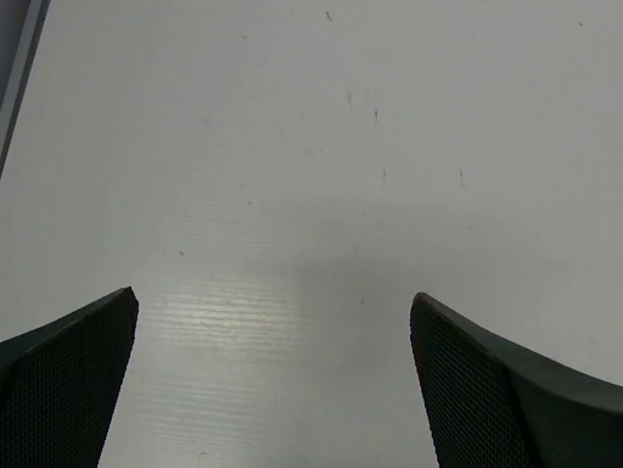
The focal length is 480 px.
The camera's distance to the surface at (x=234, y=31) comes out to 0.426 m.
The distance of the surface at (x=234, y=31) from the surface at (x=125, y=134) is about 0.136 m.
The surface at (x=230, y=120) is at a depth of 0.398 m.
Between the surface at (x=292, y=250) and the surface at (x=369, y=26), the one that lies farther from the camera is the surface at (x=369, y=26).
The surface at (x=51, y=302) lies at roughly 0.340 m from the camera.
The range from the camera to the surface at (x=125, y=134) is 0.387 m.
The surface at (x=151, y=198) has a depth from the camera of 0.371 m.
